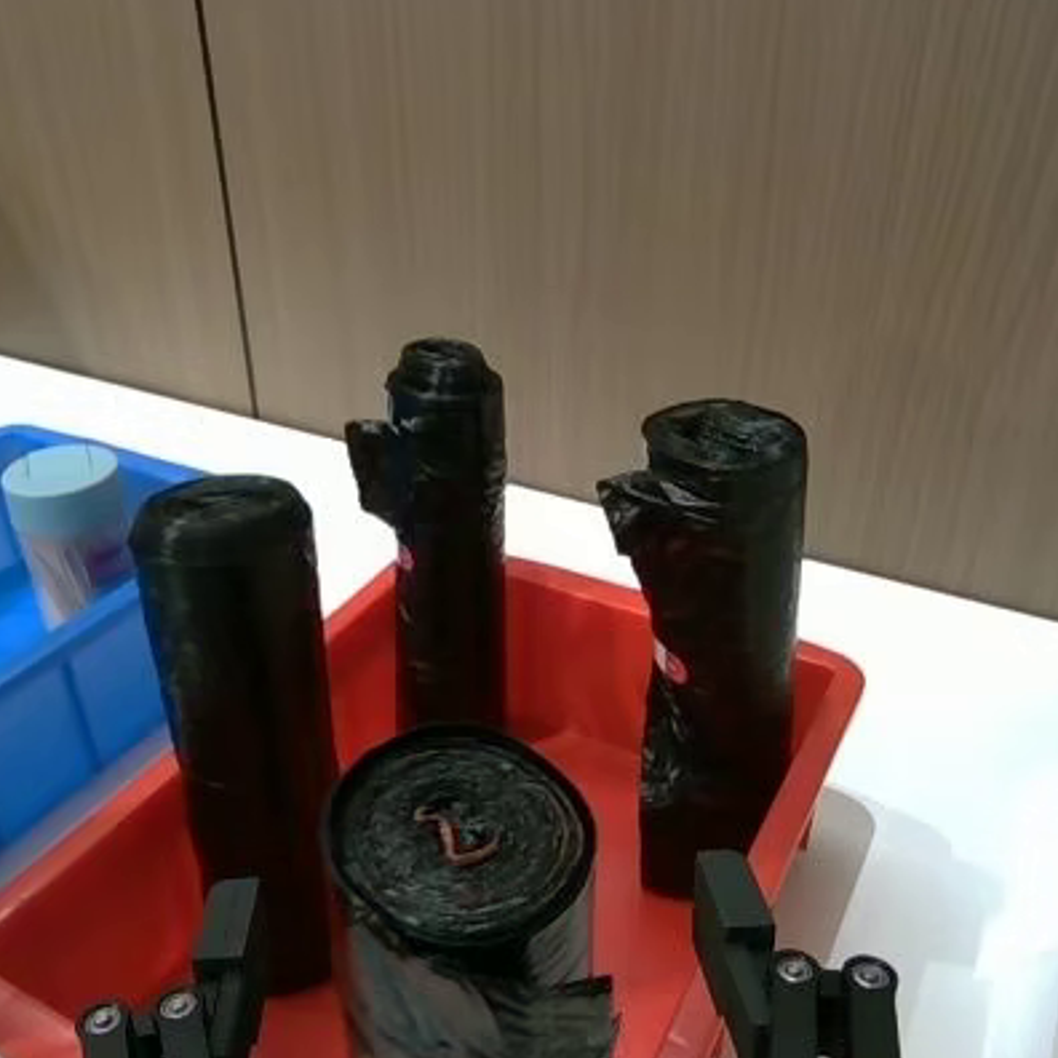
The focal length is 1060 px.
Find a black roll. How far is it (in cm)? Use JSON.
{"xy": [225, 551], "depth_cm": 25.0}
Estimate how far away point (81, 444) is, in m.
0.478
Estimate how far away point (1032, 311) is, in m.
0.444
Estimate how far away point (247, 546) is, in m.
0.251
